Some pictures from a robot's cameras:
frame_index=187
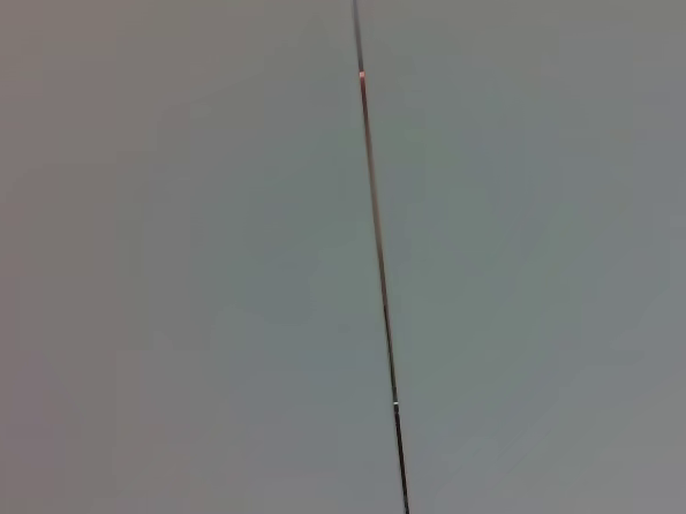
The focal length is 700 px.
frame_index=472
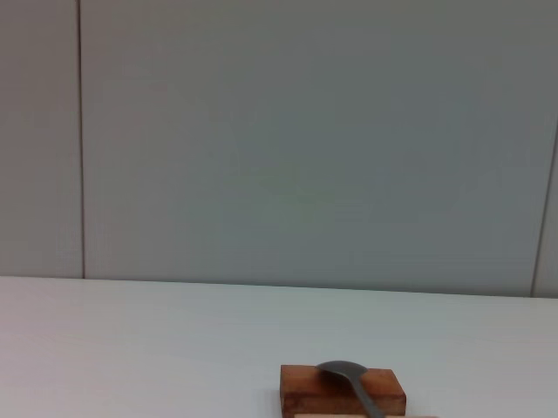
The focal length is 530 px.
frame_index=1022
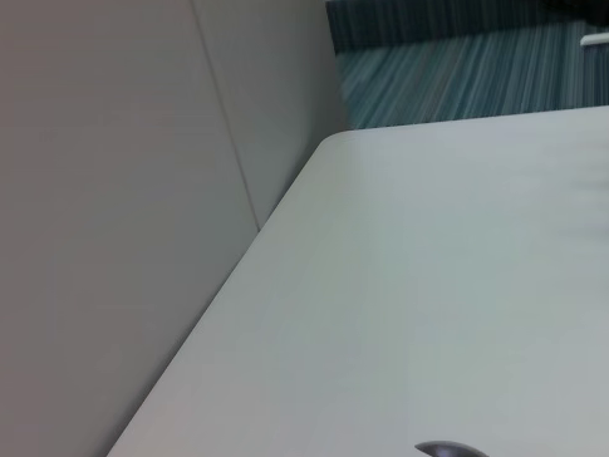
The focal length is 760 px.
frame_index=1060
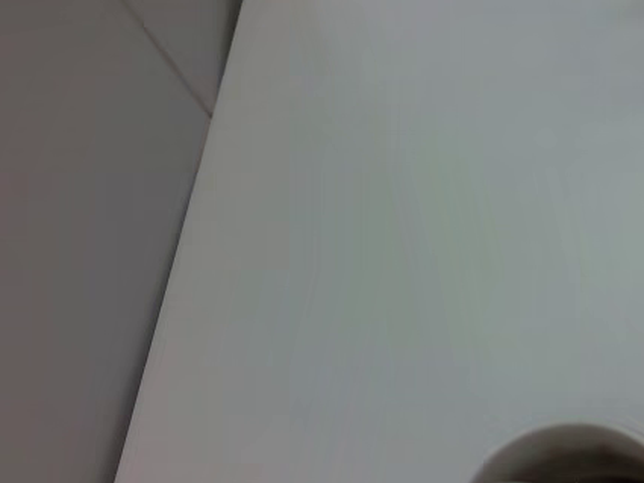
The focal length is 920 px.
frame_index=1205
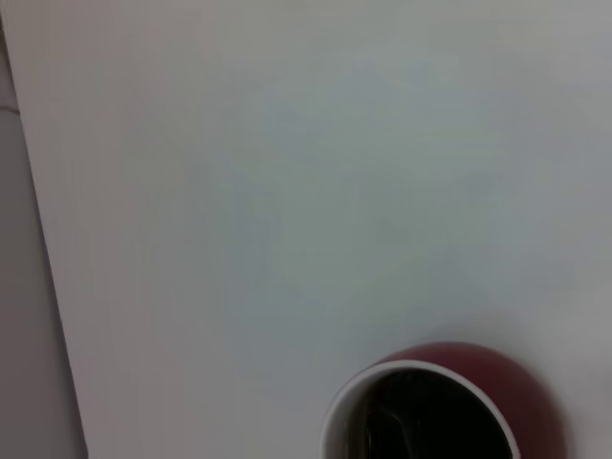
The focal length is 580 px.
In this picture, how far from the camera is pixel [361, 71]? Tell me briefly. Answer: 35.9 cm from the camera.
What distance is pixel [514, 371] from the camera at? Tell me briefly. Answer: 28.6 cm or so.
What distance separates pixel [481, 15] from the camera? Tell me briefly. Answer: Roughly 32.6 cm.
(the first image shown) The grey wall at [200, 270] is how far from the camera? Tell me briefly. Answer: The depth is 38.1 cm.
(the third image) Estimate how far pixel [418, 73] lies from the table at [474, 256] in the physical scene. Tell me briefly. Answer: It comes to 236.8 cm.
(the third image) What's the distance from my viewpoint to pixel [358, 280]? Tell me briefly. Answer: Close to 62.1 cm.
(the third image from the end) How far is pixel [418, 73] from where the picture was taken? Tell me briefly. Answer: Roughly 288.0 cm.
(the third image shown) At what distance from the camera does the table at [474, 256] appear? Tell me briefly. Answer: It's about 61.0 cm away.
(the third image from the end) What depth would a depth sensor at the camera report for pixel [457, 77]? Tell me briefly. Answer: Maybe 274.6 cm.
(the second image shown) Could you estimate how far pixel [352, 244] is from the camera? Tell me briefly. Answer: That's 46.4 cm.
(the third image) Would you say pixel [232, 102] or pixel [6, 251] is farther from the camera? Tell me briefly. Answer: Pixel [232, 102] is more distant.
